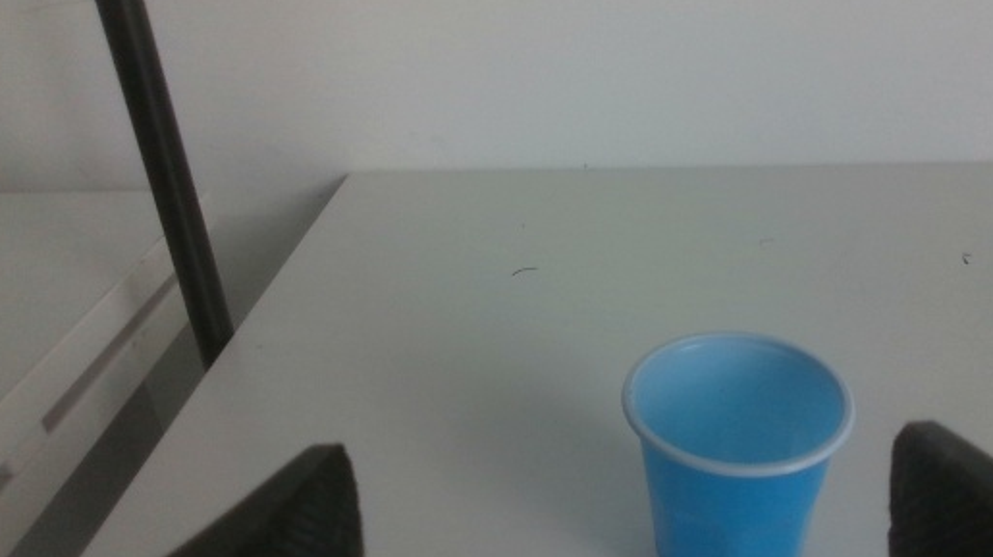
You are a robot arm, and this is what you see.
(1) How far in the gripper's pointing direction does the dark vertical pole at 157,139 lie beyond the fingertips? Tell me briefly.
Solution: About 31.8 centimeters, forward only.
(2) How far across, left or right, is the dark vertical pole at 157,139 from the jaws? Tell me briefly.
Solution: Maybe 21.8 centimeters left.
